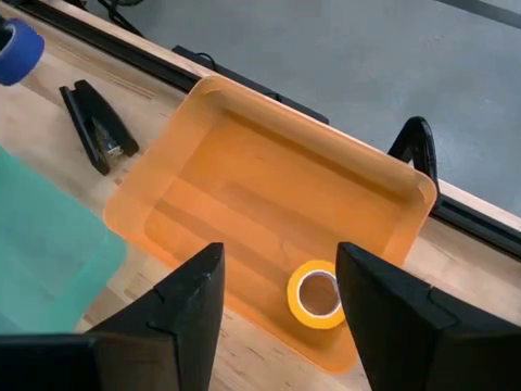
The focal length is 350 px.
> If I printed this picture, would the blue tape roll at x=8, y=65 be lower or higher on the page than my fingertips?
The blue tape roll at x=8, y=65 is higher in the picture.
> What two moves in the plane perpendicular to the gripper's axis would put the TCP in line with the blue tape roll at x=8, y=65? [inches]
To center the blue tape roll at x=8, y=65 on the tool axis, the gripper moves 9.3 inches to the left and 2.2 inches up.
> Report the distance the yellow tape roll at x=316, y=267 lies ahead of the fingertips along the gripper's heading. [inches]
It's 7.5 inches.
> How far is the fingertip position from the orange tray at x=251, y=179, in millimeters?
Close to 286 millimeters.
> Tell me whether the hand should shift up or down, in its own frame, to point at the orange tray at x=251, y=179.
To aim directly at the orange tray at x=251, y=179, the end effector must shift, in its own frame, down.
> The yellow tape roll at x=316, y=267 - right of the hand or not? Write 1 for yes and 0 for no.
1
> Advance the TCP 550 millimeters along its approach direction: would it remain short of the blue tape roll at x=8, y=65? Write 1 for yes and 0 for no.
0
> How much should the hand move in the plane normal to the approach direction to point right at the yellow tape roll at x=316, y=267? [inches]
It's 2.0 inches to the right and 4.8 inches down in the gripper's frame.
